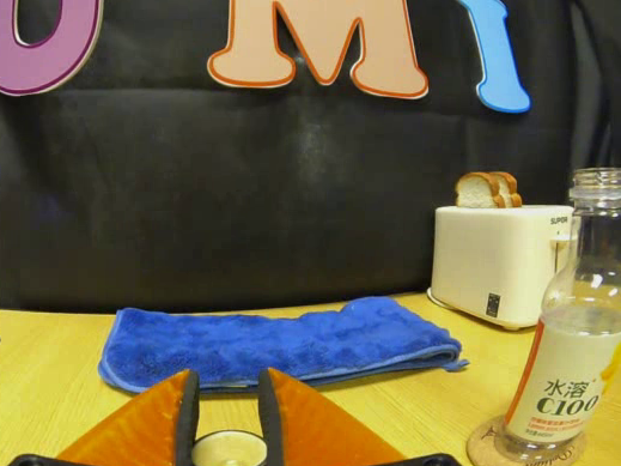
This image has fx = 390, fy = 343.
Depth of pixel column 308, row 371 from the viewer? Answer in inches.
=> 11.3 inches
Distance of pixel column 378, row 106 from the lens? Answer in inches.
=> 20.6 inches
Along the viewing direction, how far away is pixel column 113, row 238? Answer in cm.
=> 44.1 centimeters
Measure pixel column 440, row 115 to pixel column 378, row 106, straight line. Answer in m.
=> 0.117 meters
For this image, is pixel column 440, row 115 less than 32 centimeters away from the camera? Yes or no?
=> No
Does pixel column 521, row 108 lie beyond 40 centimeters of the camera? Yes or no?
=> Yes
